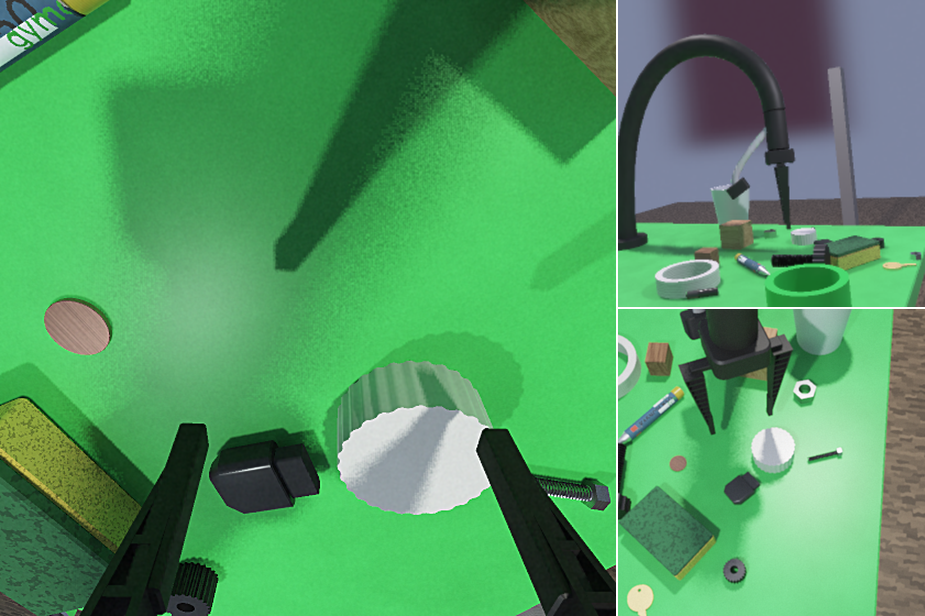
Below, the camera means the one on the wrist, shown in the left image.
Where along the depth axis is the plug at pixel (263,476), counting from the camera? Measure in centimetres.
about 15.6 cm

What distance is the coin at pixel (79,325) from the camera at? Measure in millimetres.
about 138 mm

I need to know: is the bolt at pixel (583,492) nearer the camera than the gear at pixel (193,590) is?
yes

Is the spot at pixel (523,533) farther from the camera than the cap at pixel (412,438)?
no

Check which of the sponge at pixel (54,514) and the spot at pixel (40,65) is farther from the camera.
the sponge at pixel (54,514)

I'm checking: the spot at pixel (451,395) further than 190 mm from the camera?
no

